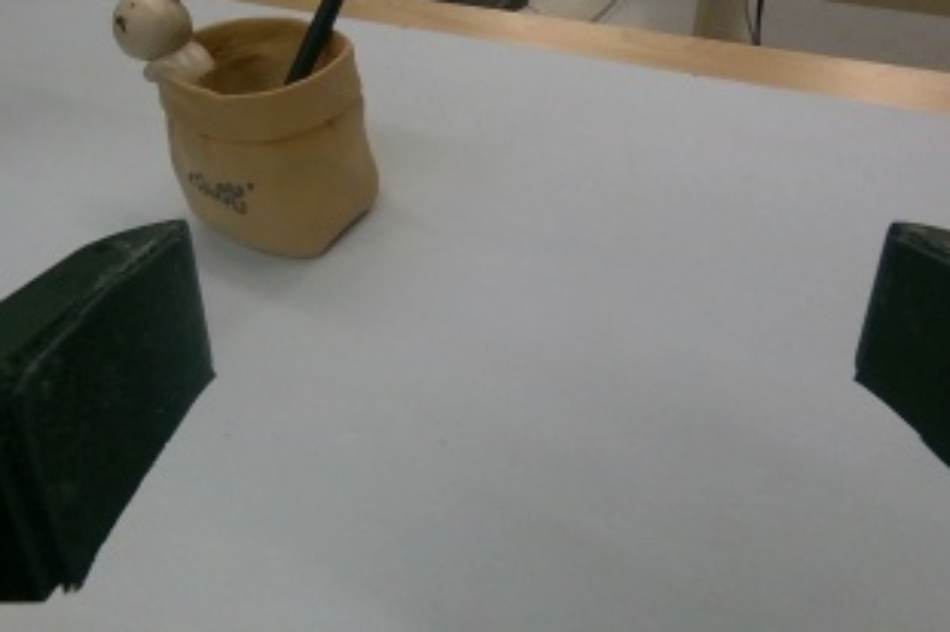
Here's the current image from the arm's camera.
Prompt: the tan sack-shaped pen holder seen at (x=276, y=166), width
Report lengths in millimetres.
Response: 79 millimetres

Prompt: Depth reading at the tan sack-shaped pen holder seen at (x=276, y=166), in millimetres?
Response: 246 millimetres

